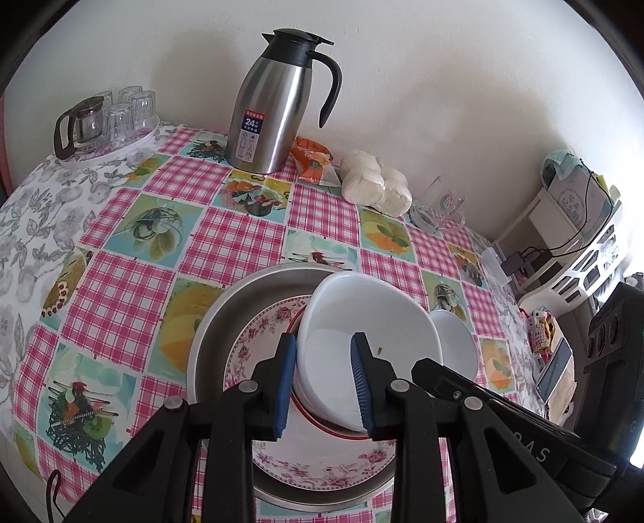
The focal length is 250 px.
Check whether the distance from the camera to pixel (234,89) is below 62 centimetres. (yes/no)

yes

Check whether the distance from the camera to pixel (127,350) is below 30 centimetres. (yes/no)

yes

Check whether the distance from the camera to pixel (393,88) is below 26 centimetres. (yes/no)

no

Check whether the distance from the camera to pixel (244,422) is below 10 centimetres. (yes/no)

yes

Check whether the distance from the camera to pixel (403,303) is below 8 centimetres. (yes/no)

no

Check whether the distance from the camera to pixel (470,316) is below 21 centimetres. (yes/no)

no

